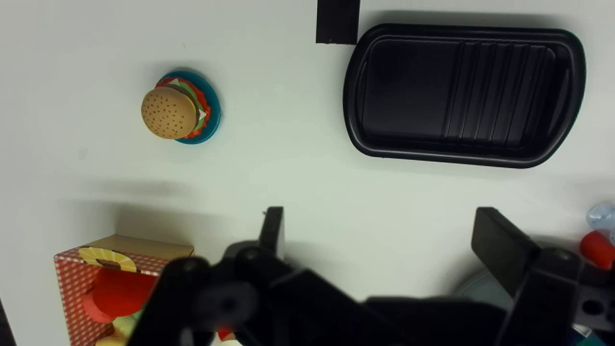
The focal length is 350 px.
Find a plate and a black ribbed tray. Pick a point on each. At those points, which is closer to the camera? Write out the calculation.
Plate: at (483, 294), depth ≈ 51.0 cm
Black ribbed tray: at (408, 91), depth ≈ 43.3 cm
Depths: 43.3 < 51.0
Closer to the camera: black ribbed tray
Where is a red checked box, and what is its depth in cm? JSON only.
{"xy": [76, 293], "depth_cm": 52.8}
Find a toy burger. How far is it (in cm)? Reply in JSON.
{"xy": [168, 112], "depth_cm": 43.0}
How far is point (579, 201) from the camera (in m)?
0.45
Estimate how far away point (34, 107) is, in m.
0.53
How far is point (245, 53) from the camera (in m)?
0.45
